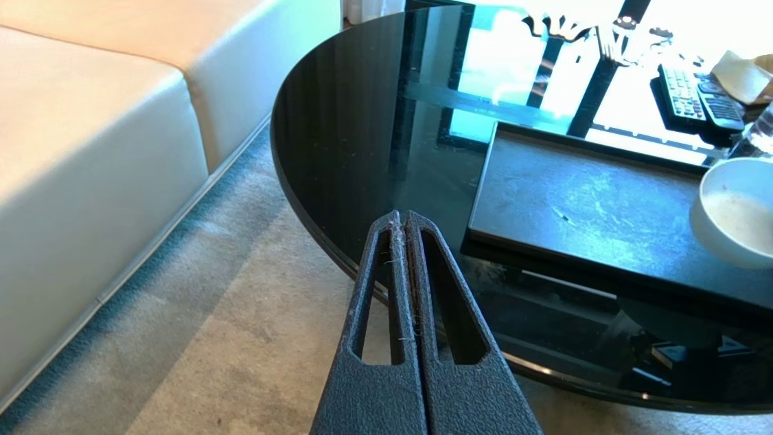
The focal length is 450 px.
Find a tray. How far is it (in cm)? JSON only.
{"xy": [581, 204], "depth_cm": 54.9}
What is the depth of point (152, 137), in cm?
79.7
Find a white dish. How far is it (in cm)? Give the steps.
Pixel: (746, 229)
Edges: (746, 158), (746, 268)
Apparent span = 268 - 158 = 110 px
Real span ≈ 11.6 cm
Depth = focal length × real span / apparent span = 450 × 11.6 / 110 = 47.5 cm
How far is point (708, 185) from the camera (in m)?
0.47
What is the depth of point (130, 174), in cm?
76.9
